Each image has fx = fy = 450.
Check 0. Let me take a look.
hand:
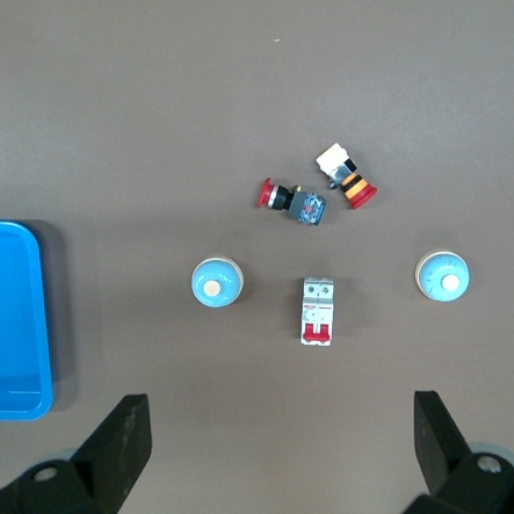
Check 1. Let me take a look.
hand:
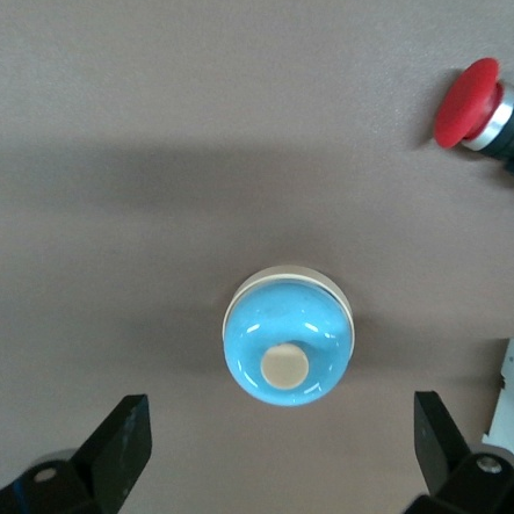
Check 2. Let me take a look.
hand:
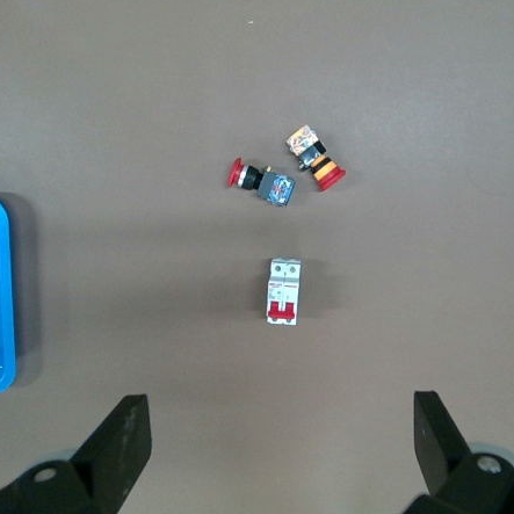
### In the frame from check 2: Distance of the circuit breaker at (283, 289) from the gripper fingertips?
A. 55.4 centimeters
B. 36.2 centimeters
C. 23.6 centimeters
B

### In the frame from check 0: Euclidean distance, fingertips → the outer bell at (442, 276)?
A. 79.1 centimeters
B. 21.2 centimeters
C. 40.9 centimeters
C

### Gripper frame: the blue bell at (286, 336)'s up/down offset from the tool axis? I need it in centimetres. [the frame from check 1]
Up 1.5 centimeters.

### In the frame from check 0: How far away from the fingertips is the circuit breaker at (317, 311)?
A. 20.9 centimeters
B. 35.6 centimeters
B

